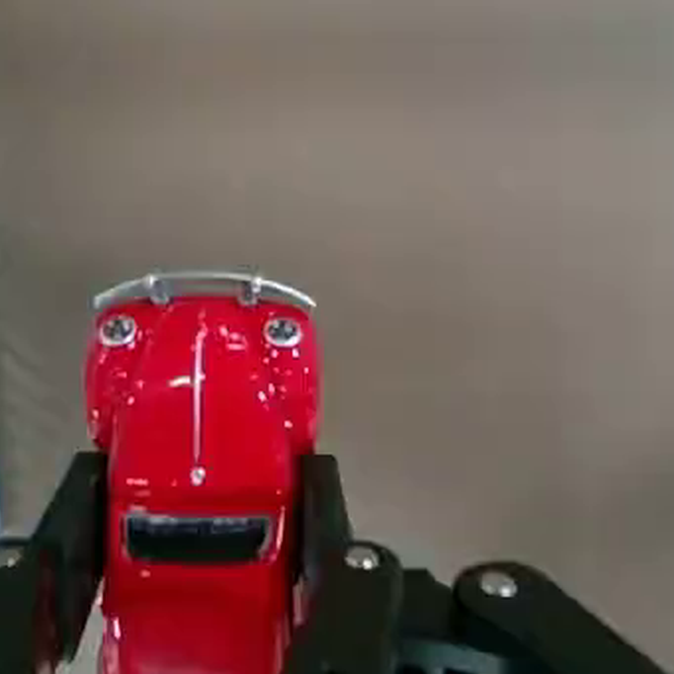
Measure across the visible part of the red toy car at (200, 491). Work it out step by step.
True size: about 3.2 cm
Edges: (107, 491), (297, 491)
Size in the image = 297 - 107 = 190 px
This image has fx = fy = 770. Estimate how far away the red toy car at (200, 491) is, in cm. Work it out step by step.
Distance = focal length * true size / size in the image = 770 * 3.2 / 190 = 13.0 cm
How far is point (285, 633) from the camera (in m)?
0.132
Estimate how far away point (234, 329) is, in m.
0.142
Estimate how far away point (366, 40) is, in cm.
41.2
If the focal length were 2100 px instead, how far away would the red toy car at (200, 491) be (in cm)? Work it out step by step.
Distance = focal length * true size / size in the image = 2100 * 3.2 / 190 = 35.4 cm
